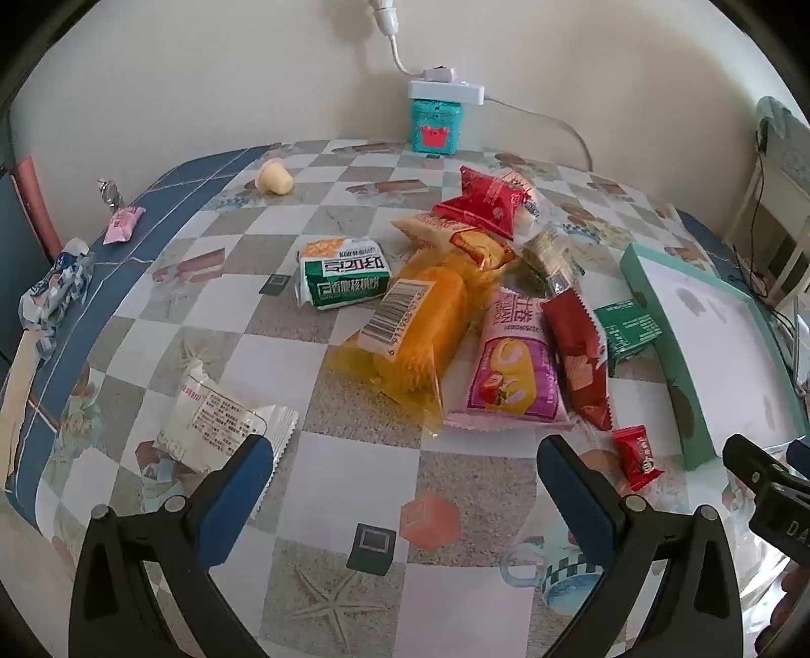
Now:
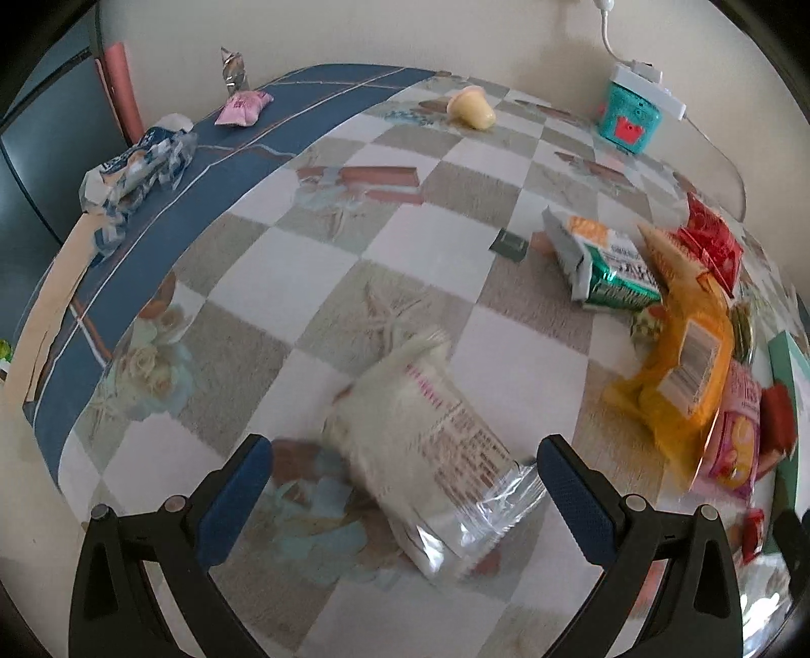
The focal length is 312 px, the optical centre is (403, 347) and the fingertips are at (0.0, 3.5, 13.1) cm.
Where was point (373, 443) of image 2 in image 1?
[172, 431]
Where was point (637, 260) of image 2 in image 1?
[369, 254]
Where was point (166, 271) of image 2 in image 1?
[83, 362]
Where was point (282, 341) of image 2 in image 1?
[141, 387]
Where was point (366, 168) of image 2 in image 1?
[193, 259]
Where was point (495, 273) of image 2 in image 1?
[260, 308]
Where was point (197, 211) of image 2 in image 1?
[97, 318]
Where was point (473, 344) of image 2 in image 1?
[238, 359]
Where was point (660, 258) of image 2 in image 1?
[417, 240]
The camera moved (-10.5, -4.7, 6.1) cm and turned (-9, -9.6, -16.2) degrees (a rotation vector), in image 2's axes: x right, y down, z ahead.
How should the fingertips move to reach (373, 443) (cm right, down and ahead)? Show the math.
Match in image 1: (172, 431)
Lens distortion: too large to triangulate
Depth ~ 10.2 cm
Right of the camera ~ -1.0 cm
Down from the camera ~ 3.3 cm
Offset = (right, down, depth) - fingertips = (-1.0, 3.3, 10.2) - (0.0, 3.5, 13.1) = (-1.0, -0.2, -2.9) cm
Would the fingertips close on that exact spot? maybe
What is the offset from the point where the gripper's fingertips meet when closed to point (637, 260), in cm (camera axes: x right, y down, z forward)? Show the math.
Match in image 1: (369, 254)
Lens distortion: too large to triangulate
Depth ~ 14.2 cm
Right of the camera ~ 14.0 cm
Down from the camera ~ -5.2 cm
Offset = (right, down, depth) - fingertips = (14.0, -5.2, 14.2) - (0.0, 3.5, 13.1) = (14.0, -8.7, 1.1) cm
Would the fingertips close on that exact spot? no
